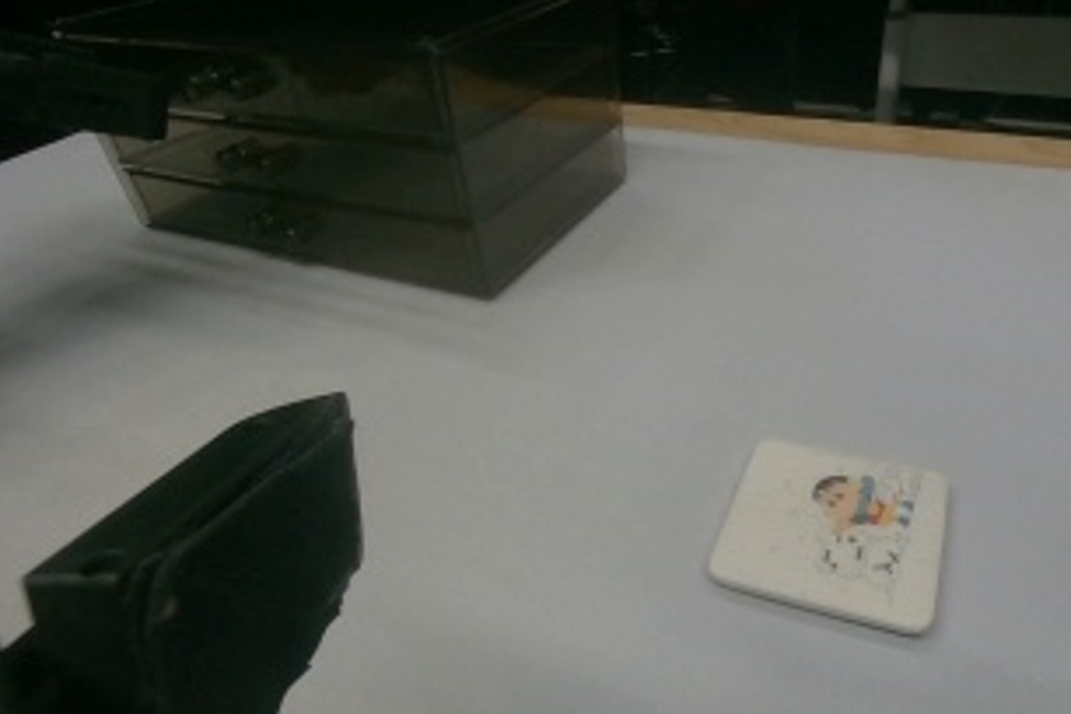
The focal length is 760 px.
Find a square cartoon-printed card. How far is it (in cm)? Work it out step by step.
Location: (831, 533)
Opposite edges: (731, 506), (938, 557)
Apparent span = √((938 - 731)² + (557 - 506)²) = 213 px
Real span ≈ 5.7 cm
Depth = focal length × real span / apparent span = 760 × 5.7 / 213 = 20.3 cm
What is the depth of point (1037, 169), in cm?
40.0
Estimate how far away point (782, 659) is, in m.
0.188
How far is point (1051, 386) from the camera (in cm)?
26.1
